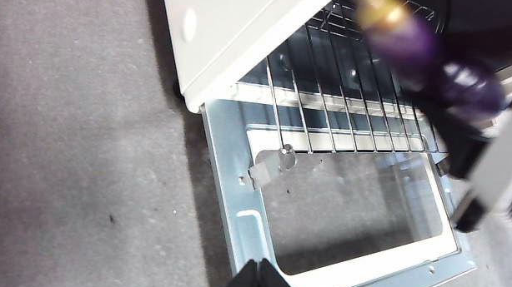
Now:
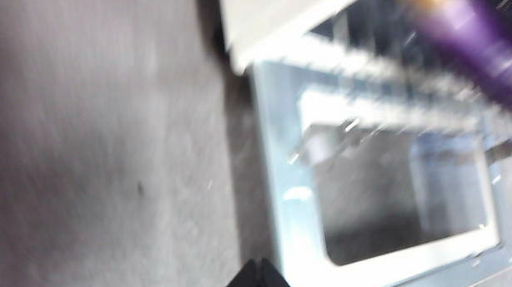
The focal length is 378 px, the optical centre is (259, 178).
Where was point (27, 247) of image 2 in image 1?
[16, 272]
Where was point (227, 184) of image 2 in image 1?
[191, 210]
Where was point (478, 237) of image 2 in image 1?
[434, 244]
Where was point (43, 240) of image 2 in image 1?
[29, 266]
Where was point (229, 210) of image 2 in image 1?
[194, 233]
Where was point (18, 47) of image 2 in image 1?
[5, 109]
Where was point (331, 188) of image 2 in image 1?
[289, 209]
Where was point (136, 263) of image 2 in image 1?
[111, 282]
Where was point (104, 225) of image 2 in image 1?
[81, 251]
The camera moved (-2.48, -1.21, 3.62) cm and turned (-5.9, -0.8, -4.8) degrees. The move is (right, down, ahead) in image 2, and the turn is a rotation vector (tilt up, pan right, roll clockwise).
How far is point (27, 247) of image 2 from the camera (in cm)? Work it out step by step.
Match in image 1: (16, 272)
Lens distortion: small
Without the rotation = (16, 272) rotated by (5.9, 0.8, 4.8) degrees = (22, 211)
Parallax in y = 211 - 247 = -36 px
Pixels from centre = 211 - 178 = 33 px
Depth = (focal length * move down - pixels from centre * move ahead) / parallax = (378 * (-1.21) - 33 * 3.62) / (-36) = (-457.38 - 119.46) / (-36) = -576.84 / (-36) = 16.0 cm
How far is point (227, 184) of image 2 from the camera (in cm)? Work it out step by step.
Match in image 1: (191, 210)
Lens distortion: small
Without the rotation = (191, 210) rotated by (5.9, 0.8, 4.8) degrees = (196, 165)
Parallax in x = 196 - 227 = -31 px
Pixels from centre = 196 - 259 = -63 px
Depth = (focal length * move right - pixels from centre * move ahead) / parallax = (378 * (-2.48) - (-63) * 3.62) / (-31) = (-937.44 - (-228.06)) / (-31) = -709.38 / (-31) = 22.9 cm
